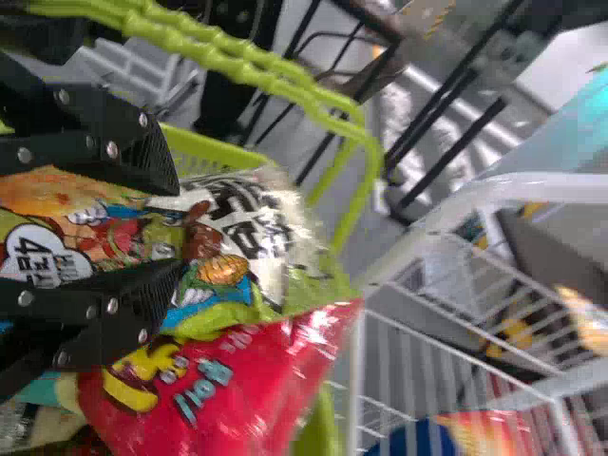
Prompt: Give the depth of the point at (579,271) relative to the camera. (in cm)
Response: It's about 122 cm away.

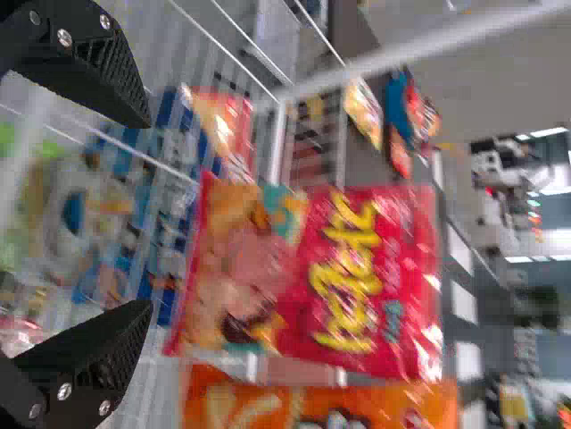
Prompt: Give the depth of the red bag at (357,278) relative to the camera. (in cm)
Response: It's about 28 cm away.

